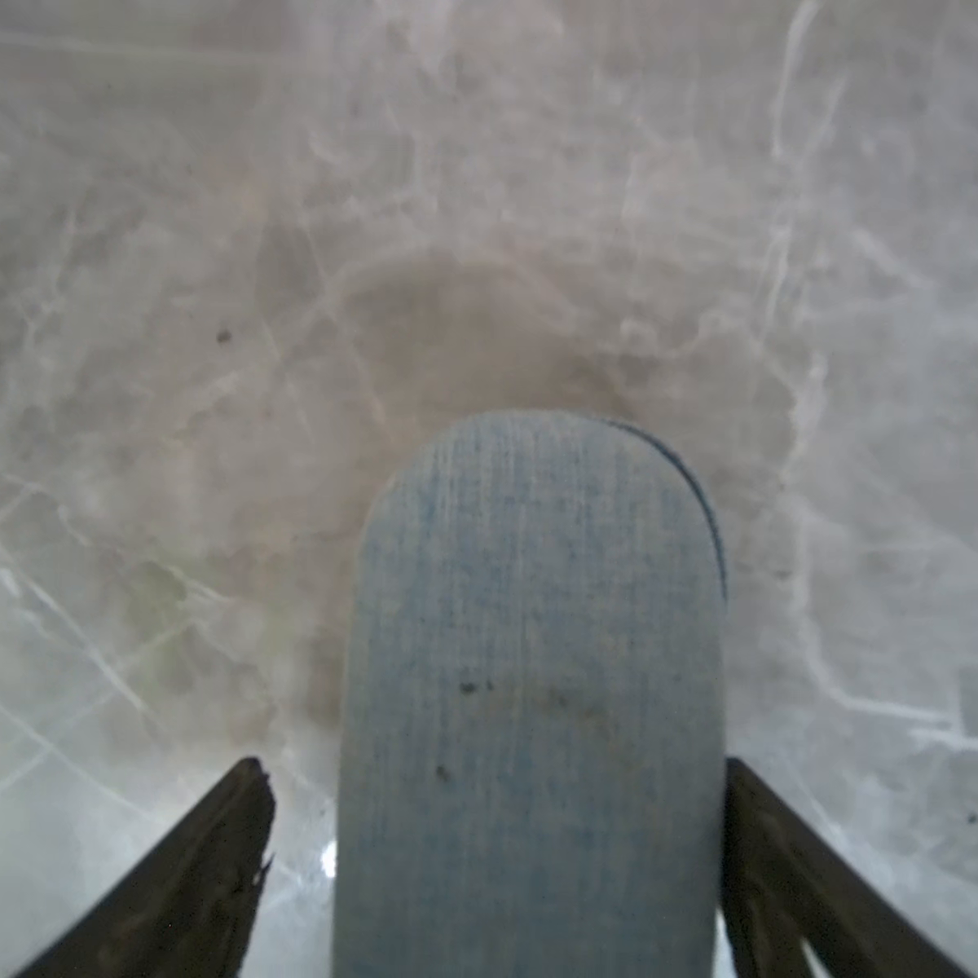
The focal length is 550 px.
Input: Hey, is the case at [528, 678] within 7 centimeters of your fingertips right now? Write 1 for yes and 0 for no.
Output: 1
